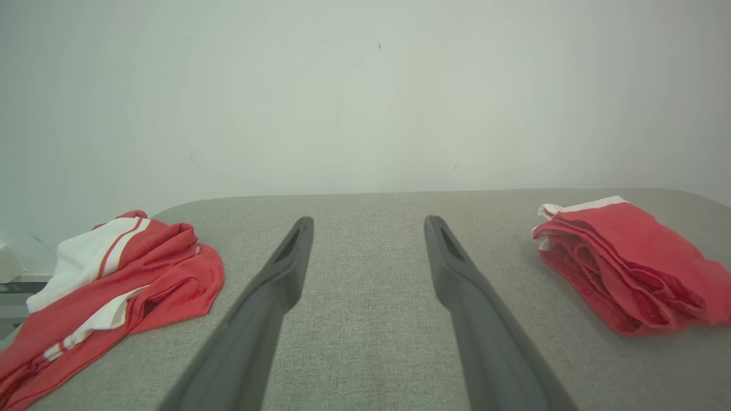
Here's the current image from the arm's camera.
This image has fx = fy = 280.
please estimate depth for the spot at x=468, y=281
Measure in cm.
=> ~7.7 centimetres
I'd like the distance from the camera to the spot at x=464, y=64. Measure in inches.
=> ~21.7 inches
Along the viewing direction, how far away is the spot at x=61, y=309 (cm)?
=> ~22.3 centimetres
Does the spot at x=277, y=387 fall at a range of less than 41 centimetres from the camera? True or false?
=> true
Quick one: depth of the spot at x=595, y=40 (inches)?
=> ~21.6 inches
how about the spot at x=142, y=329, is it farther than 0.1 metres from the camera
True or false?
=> true
